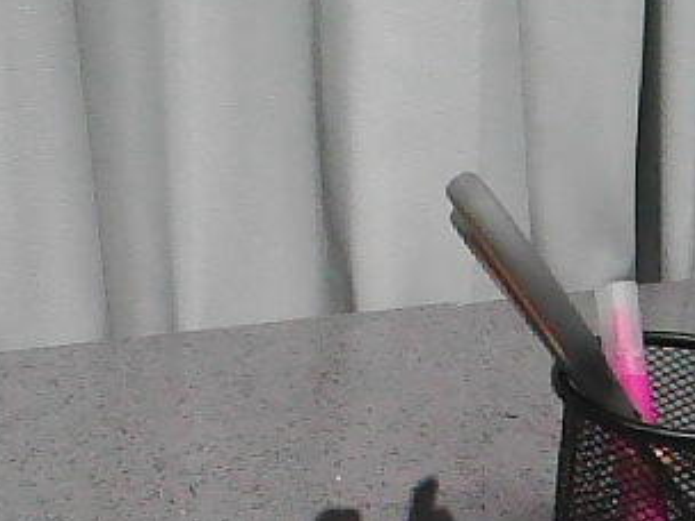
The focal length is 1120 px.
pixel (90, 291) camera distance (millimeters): 633
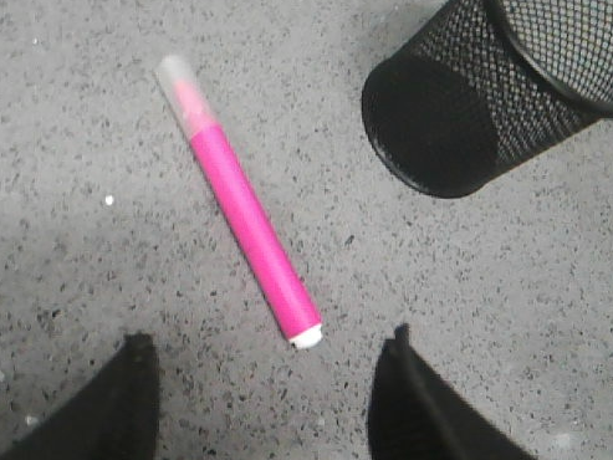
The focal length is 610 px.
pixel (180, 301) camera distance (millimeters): 237
